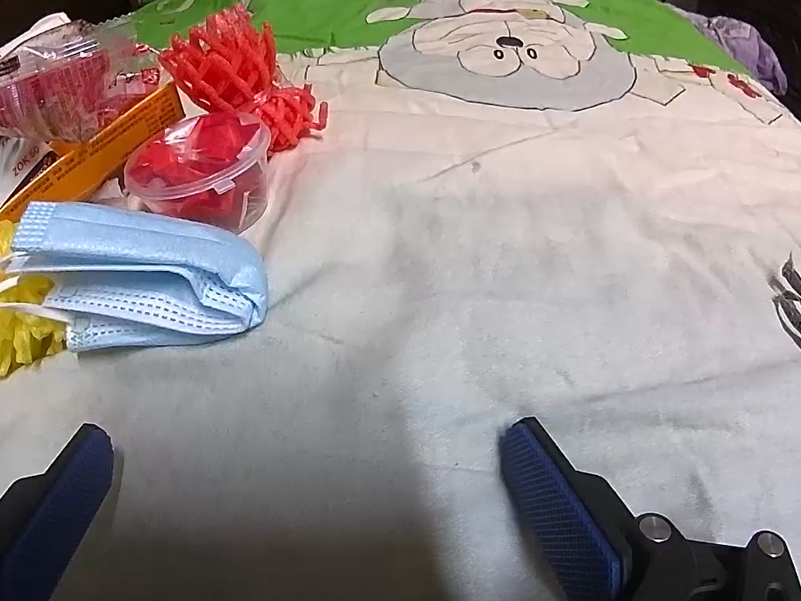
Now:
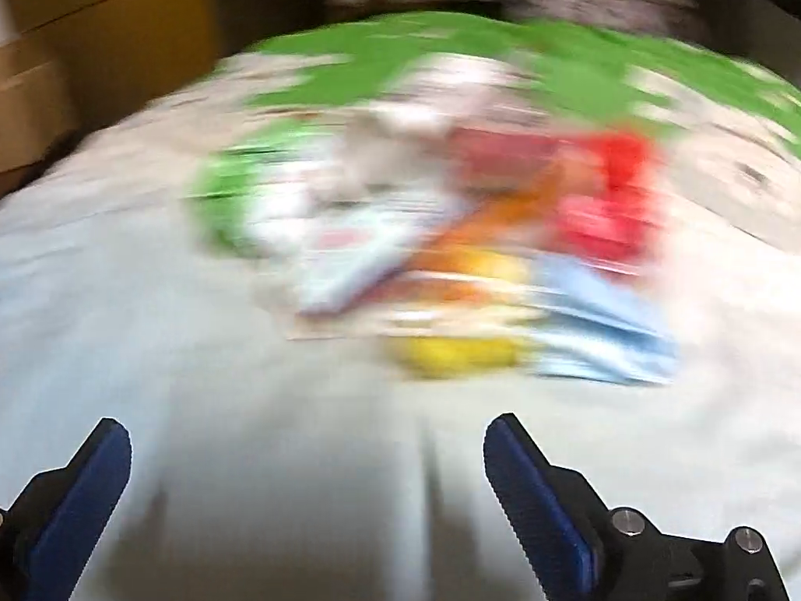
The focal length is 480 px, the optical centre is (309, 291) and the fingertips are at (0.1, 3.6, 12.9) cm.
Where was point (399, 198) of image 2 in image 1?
out of view
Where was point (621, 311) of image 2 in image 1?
[133, 251]
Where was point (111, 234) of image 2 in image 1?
out of view
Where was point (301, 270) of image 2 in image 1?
out of view
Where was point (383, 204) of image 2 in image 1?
out of view
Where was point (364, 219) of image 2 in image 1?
out of view
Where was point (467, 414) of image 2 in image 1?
[6, 417]
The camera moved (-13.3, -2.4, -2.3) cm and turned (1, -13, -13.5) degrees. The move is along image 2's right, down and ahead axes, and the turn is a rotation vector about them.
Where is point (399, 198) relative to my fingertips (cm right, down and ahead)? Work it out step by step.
Match in image 1: out of view, so can't triangulate
Depth by eye ~ 21.8 cm
Right of the camera = (x - centre x) * depth / focal length = (399 - 309) * 21.8 / 480 = 4.1 cm
Down from the camera = (y - centre y) * depth / focal length = (198 - 291) * 21.8 / 480 = -4.2 cm
Offset = (right, down, depth) - fingertips = (4.1, -4.2, 21.8) - (0.1, 3.6, 12.9) = (4.0, -7.8, 8.9) cm
Between the fingers? no
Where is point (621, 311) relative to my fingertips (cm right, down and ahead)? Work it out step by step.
Match in image 1: (133, 251)
Lens distortion: too large to triangulate
Depth by eye ~ 14.9 cm
Right of the camera ~ 11.4 cm
Down from the camera ~ 0.7 cm
Offset = (right, down, depth) - fingertips = (11.4, 0.7, 14.9) - (0.1, 3.6, 12.9) = (11.3, -2.9, 2.0) cm
Between the fingers? no
